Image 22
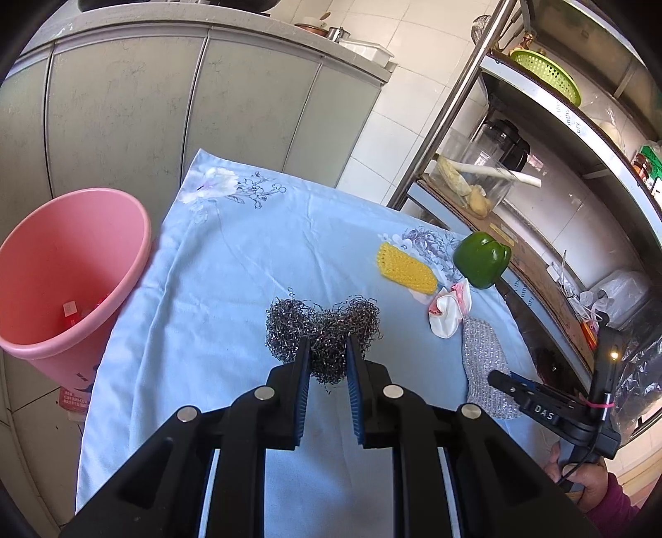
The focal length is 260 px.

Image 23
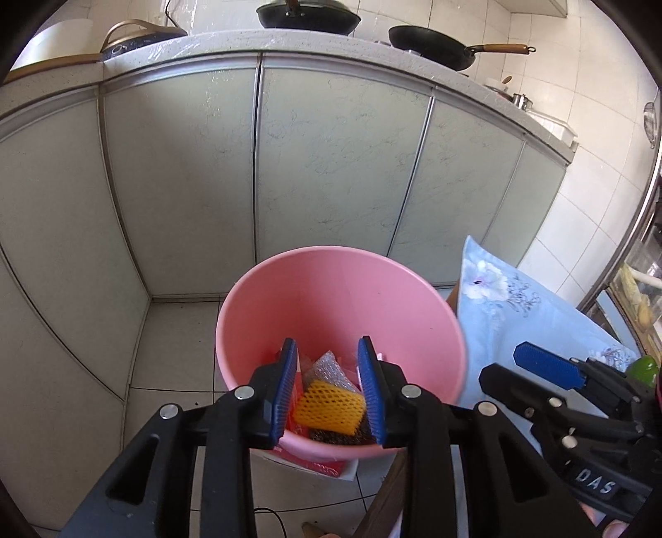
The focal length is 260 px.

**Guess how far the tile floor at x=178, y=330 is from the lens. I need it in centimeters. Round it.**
69

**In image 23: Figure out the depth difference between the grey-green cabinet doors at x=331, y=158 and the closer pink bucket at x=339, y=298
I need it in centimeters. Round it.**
21

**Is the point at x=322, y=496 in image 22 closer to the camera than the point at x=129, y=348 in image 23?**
Yes.

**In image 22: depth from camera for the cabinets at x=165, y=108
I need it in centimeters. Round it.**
42

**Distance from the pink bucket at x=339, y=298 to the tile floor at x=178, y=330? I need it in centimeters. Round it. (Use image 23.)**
62

